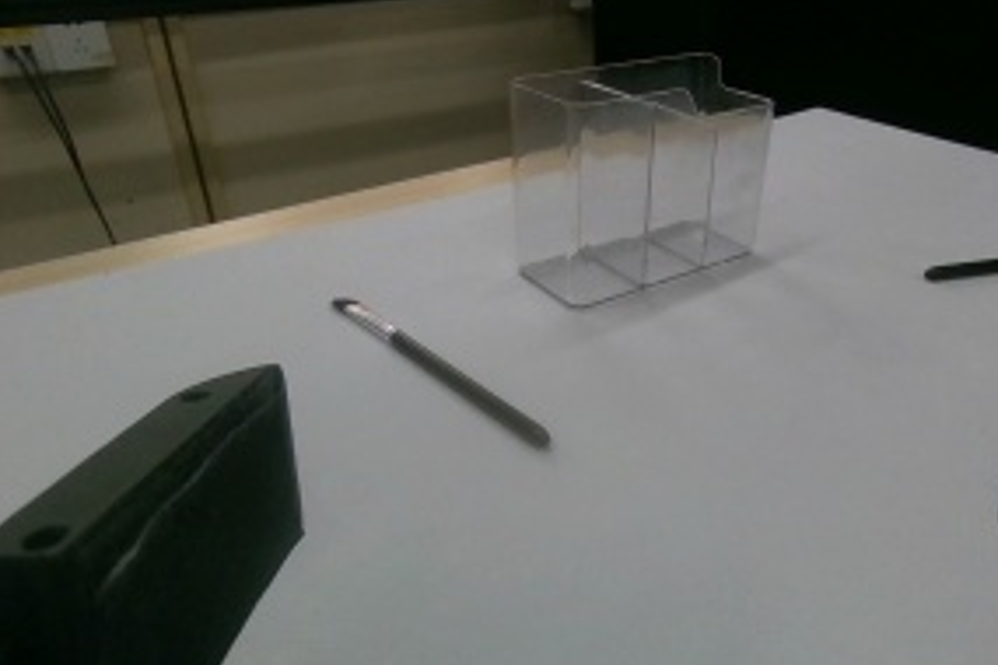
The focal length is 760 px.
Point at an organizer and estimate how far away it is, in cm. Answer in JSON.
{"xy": [639, 138], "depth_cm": 34.5}
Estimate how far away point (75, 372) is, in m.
0.324
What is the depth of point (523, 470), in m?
0.273
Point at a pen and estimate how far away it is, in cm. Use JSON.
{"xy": [348, 306], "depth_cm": 36.8}
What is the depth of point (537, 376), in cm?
32.4
